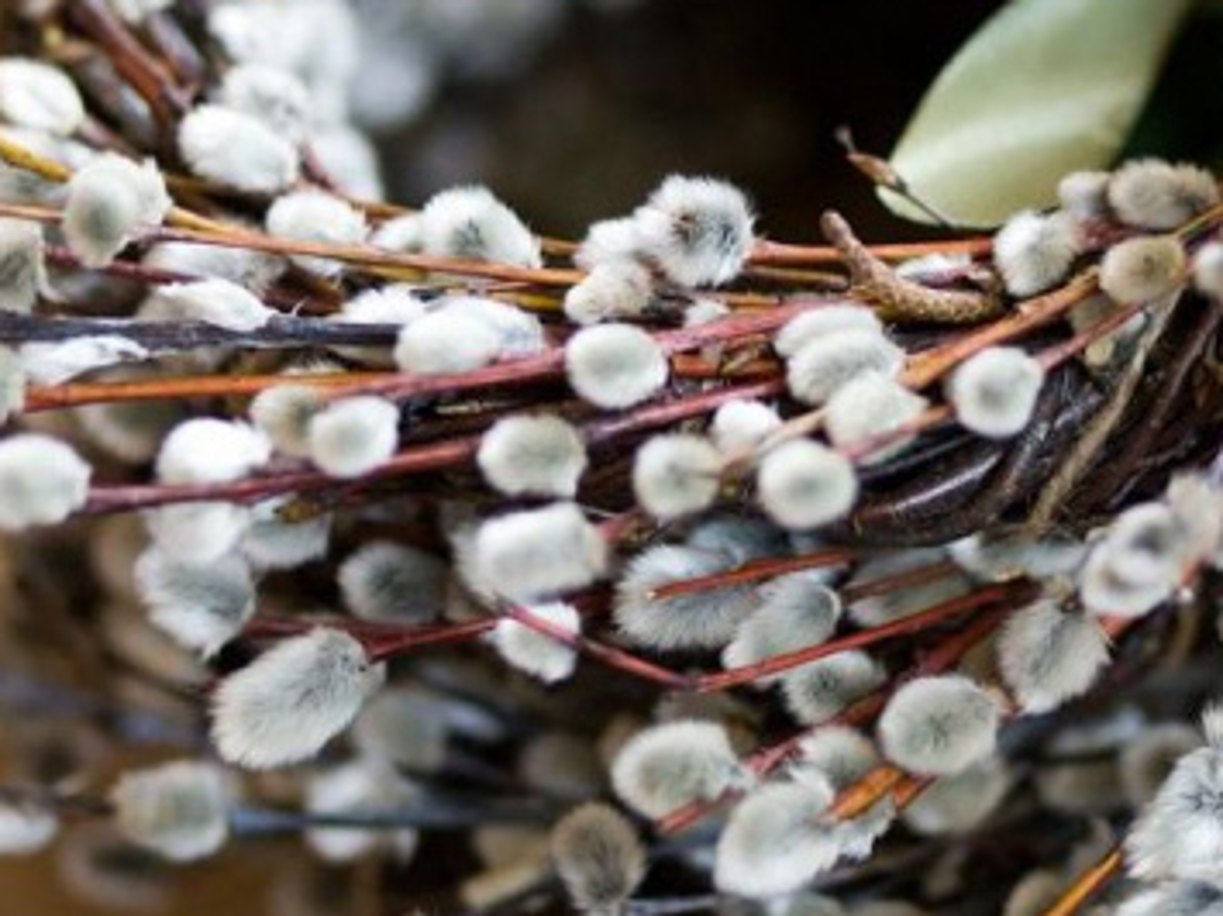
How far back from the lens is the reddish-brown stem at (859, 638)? The reddish-brown stem at (859, 638) sits about 39.0 centimetres away.
